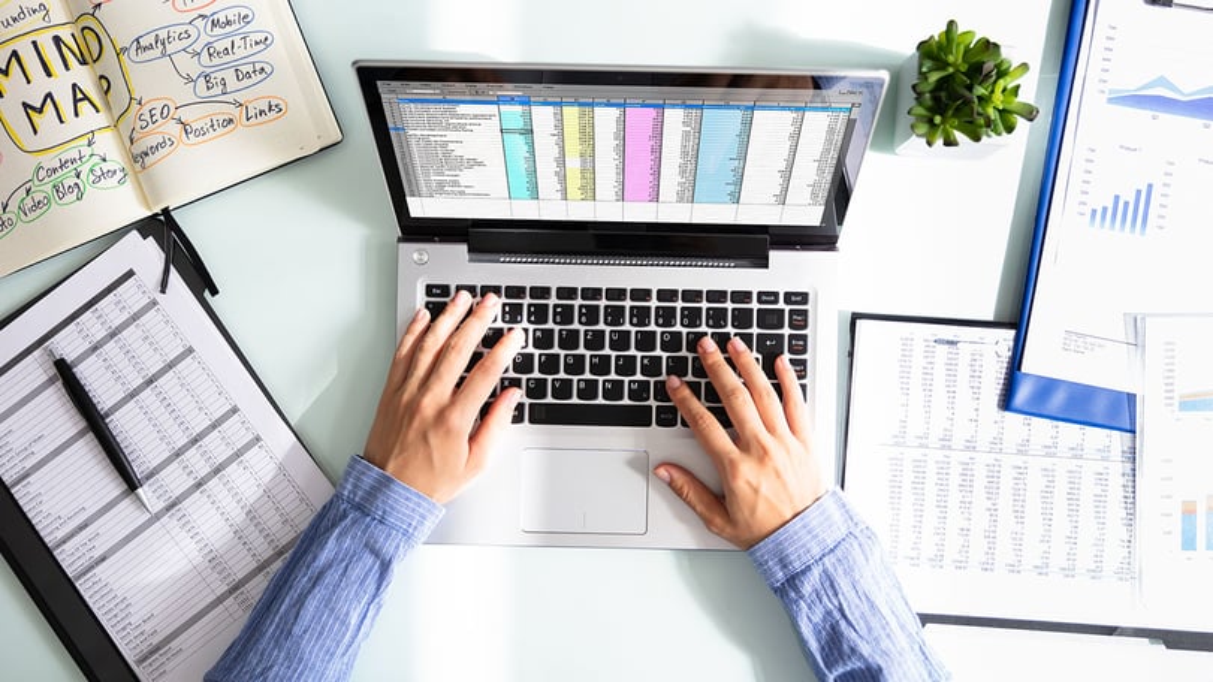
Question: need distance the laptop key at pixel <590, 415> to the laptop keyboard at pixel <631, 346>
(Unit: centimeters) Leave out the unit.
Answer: 5.9

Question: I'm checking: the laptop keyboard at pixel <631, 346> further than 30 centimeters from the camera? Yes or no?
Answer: yes

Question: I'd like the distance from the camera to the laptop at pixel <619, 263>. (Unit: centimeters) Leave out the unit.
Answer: 67.7

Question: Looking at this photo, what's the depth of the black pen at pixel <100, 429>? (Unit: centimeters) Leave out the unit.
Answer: 67.3

